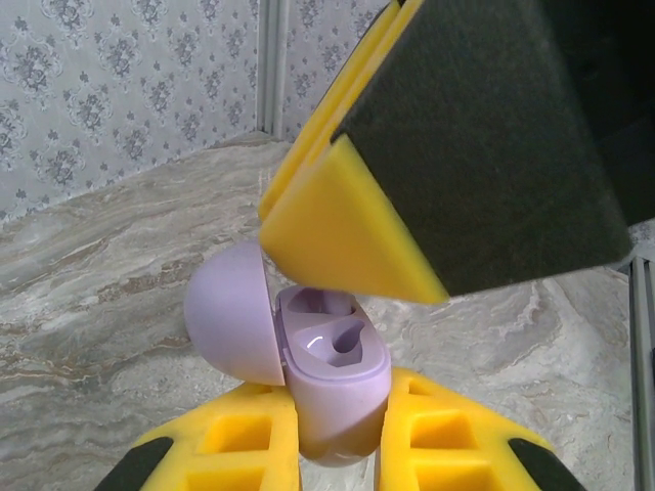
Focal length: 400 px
Operator: Which is the closer of the two, the surface at <31, 98> or the lavender charging case at <333, 384>?
Robot: the lavender charging case at <333, 384>
Operator: depth of the case lid at <230, 312>
Robot: 6.9 cm
Operator: Distance from the case lid at <230, 312> to the lavender charging case at <333, 384>?
Robot: 2.2 cm
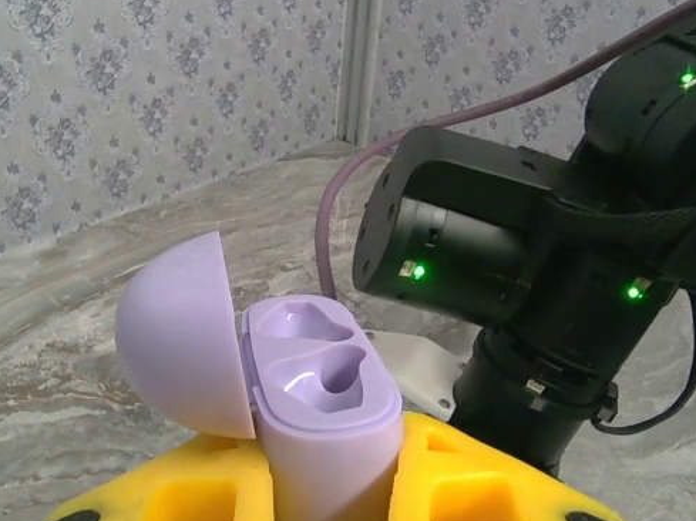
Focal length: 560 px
Operator: Which is the closer of the two, the surface at <560, 201> or the case at <323, 436>?
Robot: the case at <323, 436>
Operator: depth of the surface at <197, 494>
Robot: 6.9 cm
Operator: Distance from the case at <323, 436> to the surface at <560, 201>?
Robot: 16.0 cm
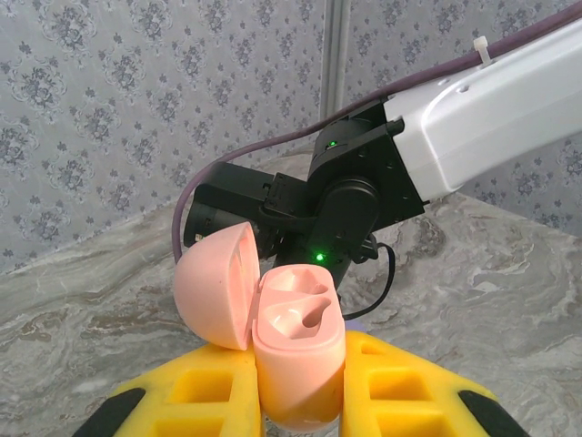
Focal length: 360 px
Operator: Which is the closer of the two, the surface at <318, 95> or the pink charging case at <300, 383>?
Robot: the pink charging case at <300, 383>
Operator: depth of the surface at <376, 325>
Robot: 44.1 cm
Operator: Distance from the pink charging case at <300, 383> to the surface at <333, 186>?
Robot: 14.8 cm
